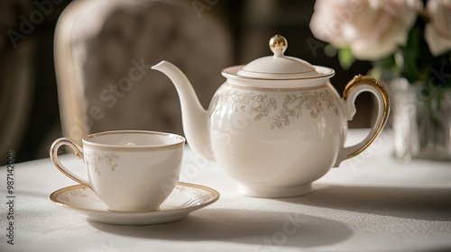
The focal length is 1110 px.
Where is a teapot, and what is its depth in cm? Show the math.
Pixel: (276, 121)
Endpoints: (182, 120), (384, 123)
Apparent size = √((384 - 182)² + (123 - 120)²) = 202 px
True size ≈ 19.2 cm
Distance from the camera = focal length · true size / apparent size = 1110 · 19.2 / 202 = 105.5 cm
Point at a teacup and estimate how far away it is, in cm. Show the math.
Pixel: (127, 166)
Endpoints: (51, 159), (179, 170)
Apparent size = √((179 - 51)² + (170 - 159)²) = 128 px
True size ≈ 11.3 cm
Distance from the camera = focal length · true size / apparent size = 1110 · 11.3 / 128 = 98.0 cm
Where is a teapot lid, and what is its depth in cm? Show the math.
Pixel: (278, 65)
Endpoints: (225, 69), (319, 70)
Apparent size = √((319 - 225)² + (70 - 69)²) = 94 px
True size ≈ 9.0 cm
Distance from the camera = focal length · true size / apparent size = 1110 · 9.0 / 94 = 106.3 cm
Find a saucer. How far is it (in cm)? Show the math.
Pixel: (159, 216)
Endpoints: (50, 200), (218, 196)
Apparent size = √((218 - 50)² + (200 - 196)²) = 168 px
True size ≈ 15.4 cm
Distance from the camera = focal length · true size / apparent size = 1110 · 15.4 / 168 = 101.8 cm
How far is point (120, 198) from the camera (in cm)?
97.4
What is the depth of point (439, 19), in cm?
123.0
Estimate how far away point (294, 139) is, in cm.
103.7
